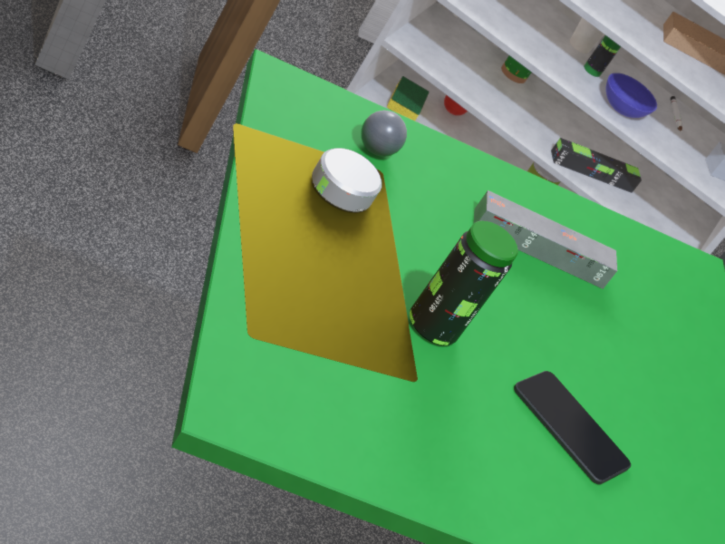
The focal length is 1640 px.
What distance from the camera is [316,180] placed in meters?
2.04

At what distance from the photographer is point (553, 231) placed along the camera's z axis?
85.38 inches

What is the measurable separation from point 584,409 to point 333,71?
220.4 cm

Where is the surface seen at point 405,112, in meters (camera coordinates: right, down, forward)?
(0.097, -0.359, 3.690)

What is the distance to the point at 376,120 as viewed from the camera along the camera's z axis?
6.995ft

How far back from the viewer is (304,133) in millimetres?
2126

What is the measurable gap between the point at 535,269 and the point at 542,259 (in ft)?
0.09

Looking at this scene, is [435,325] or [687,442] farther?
[687,442]

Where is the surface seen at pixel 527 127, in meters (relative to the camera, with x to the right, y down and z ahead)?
(0.362, -0.317, 3.584)

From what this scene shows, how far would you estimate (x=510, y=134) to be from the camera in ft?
11.57

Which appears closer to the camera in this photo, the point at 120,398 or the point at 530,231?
the point at 530,231

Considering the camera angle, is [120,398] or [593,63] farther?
[593,63]

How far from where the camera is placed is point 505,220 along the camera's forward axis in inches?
84.23

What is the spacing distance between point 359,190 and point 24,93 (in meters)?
1.59

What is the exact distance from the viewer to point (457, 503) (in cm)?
176.8

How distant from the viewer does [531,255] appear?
2171mm

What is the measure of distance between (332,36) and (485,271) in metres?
2.39

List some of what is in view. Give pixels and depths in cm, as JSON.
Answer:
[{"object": "ball", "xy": [383, 133], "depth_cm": 212.6}, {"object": "can", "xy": [346, 179], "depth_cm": 203.3}]
